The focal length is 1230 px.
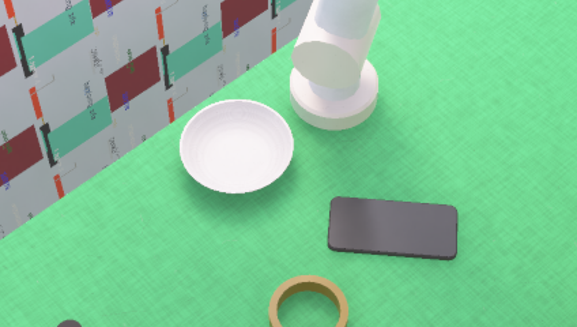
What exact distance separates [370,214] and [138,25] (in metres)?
0.60

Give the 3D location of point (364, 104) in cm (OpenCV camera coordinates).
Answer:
(9.9, -7.8, 161.8)

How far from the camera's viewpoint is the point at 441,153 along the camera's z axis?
1618mm

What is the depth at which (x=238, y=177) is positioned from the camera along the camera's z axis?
5.219ft

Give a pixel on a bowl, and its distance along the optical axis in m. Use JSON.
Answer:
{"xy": [236, 146], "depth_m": 1.618}

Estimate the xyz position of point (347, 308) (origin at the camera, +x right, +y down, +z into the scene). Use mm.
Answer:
(70, 172, 1465)

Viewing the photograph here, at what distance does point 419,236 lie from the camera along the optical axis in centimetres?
153.8

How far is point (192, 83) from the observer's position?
2190mm

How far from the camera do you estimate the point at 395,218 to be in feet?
5.09

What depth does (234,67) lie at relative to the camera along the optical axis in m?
2.25

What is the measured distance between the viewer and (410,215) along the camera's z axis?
1555 mm

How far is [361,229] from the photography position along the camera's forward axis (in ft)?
5.07
